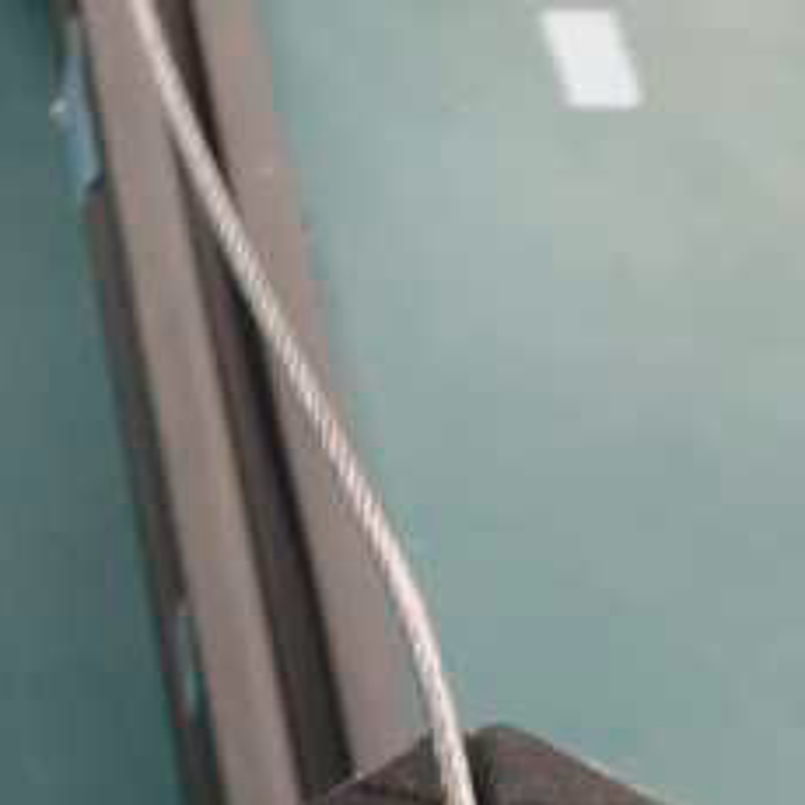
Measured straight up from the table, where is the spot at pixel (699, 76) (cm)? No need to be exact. 0
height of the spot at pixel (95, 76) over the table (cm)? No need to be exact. 3
